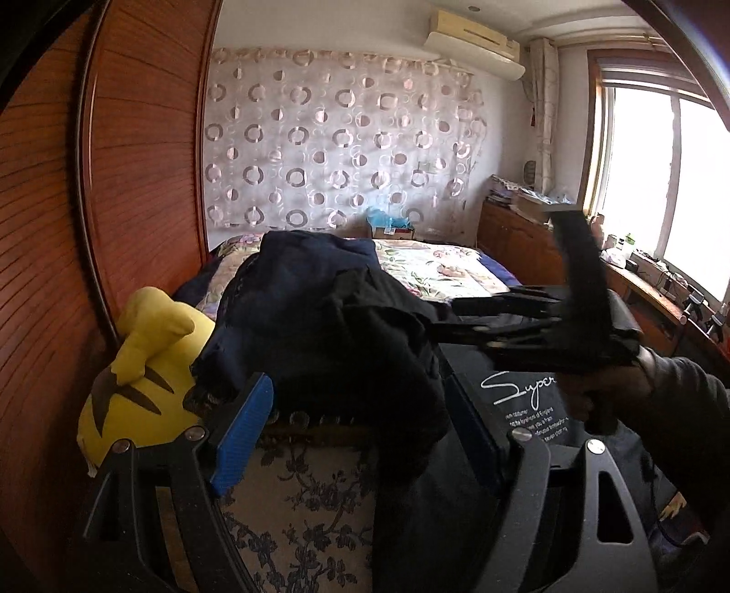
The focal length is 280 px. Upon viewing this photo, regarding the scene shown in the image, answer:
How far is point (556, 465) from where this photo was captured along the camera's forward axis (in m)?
0.06

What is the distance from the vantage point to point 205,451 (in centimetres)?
6.6

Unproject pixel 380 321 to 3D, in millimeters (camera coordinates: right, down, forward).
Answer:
(15, 9, 191)

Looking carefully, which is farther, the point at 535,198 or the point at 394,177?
the point at 394,177

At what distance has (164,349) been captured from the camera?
380mm

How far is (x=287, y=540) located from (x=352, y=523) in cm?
4.9

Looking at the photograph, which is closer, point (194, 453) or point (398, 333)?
point (194, 453)

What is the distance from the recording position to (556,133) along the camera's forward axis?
1.50m

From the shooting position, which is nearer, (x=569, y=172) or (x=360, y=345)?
(x=360, y=345)

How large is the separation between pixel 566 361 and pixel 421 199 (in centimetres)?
212.4

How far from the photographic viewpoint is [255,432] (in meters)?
0.09

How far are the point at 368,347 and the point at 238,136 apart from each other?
6.487 feet

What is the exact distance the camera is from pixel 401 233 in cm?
193.4

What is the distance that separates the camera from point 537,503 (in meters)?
0.04

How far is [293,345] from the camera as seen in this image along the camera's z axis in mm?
205

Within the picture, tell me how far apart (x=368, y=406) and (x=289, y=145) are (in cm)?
194.3

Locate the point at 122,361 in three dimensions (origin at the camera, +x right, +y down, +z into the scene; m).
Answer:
(-0.343, 0.078, 0.300)

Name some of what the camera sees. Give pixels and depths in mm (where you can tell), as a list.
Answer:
- dark navy garment (302, 264): 307 mm
- reddish wooden slatted wardrobe (44, 229)
- dark sleeve (685, 411)
- floral quilt (434, 266): 1312 mm
